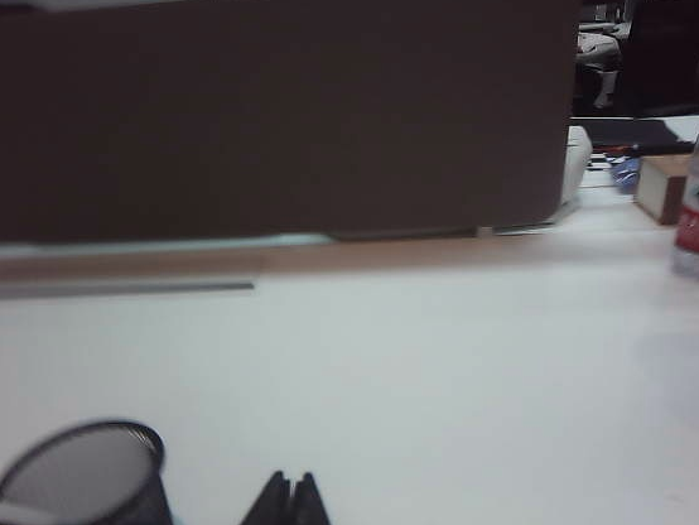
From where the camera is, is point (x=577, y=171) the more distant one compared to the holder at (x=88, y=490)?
Yes.
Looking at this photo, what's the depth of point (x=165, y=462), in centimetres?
Approximately 46.2 cm.
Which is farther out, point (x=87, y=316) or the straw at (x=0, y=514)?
Point (x=87, y=316).
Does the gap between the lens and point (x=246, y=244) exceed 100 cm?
No.
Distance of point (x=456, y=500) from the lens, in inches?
Approximately 16.2 in.
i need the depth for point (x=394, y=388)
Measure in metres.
Approximately 0.526 m.
